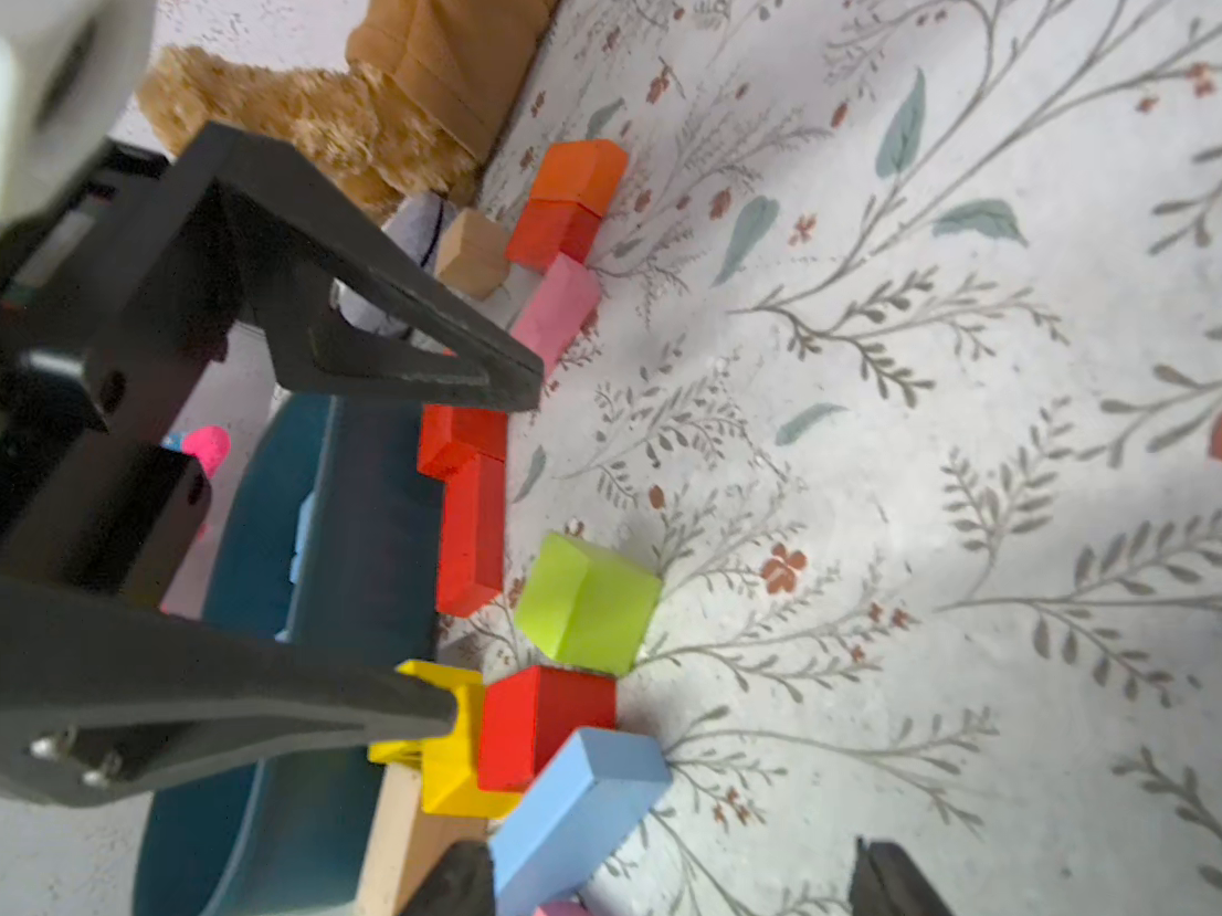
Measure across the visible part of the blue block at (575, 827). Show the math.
Actual size ≈ 3.1 cm
Endpoints: (529, 787), (608, 856)
Size in the image = √((608 - 529)² + (856 - 787)²) = 105 px
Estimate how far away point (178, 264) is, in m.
0.148
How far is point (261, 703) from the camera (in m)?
0.133
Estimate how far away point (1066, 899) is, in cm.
13.0
